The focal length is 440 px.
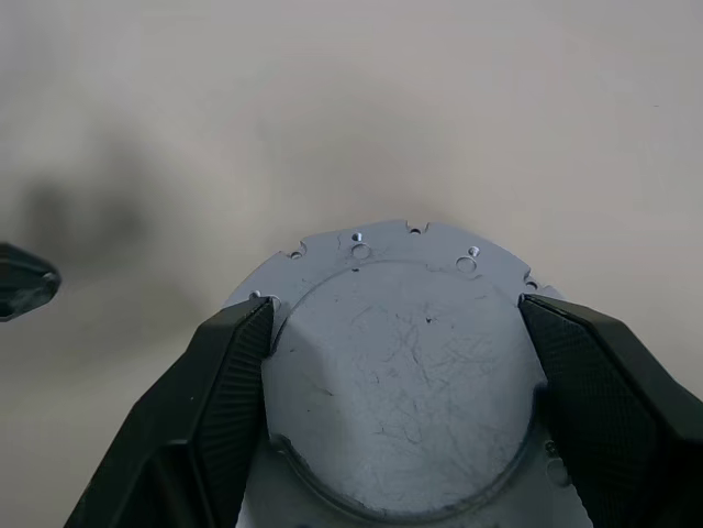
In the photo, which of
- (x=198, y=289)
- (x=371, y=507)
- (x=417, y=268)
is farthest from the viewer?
(x=198, y=289)

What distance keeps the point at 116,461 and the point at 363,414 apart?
0.04 metres

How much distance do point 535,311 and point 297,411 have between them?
0.171 feet

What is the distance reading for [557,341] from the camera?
0.08 meters

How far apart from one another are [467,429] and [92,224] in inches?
5.73

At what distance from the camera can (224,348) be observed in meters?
0.07

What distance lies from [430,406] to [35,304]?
10.0 centimetres

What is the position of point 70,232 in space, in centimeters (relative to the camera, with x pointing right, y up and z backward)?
(-9.9, 1.1, -15.6)

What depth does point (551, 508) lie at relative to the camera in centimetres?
7.4

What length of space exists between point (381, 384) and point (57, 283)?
0.09 m

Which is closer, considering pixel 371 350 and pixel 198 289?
pixel 371 350

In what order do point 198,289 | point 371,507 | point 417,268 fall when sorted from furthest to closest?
point 198,289 > point 417,268 > point 371,507

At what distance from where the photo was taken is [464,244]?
0.348 feet

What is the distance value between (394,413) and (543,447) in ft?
0.09

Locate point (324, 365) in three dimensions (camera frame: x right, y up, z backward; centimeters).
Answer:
(-0.4, -2.0, -8.7)

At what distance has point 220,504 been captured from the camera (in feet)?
0.21

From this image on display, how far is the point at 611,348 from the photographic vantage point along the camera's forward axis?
6.7 cm

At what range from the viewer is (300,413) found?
0.269 feet

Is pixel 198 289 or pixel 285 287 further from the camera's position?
pixel 198 289

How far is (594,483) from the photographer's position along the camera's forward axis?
6.9cm

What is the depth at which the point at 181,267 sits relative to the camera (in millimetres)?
147

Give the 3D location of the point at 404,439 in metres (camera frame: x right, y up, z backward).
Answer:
(0.011, -0.032, -0.078)

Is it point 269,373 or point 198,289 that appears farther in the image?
point 198,289
